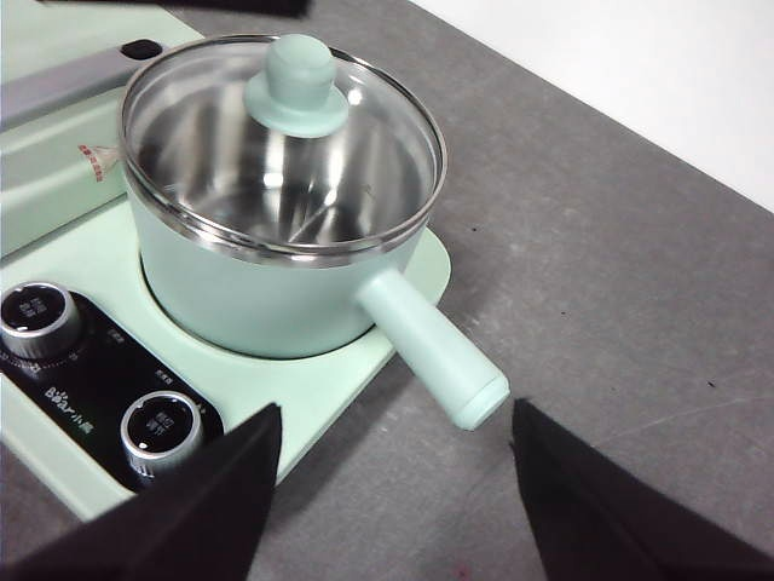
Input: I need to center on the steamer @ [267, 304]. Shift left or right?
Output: left
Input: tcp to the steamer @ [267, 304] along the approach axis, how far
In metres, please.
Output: 0.129
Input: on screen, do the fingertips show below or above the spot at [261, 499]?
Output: above
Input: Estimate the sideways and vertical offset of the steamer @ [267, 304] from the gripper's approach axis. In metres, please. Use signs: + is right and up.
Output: [-0.060, -0.026]
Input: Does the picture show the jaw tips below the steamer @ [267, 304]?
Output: yes
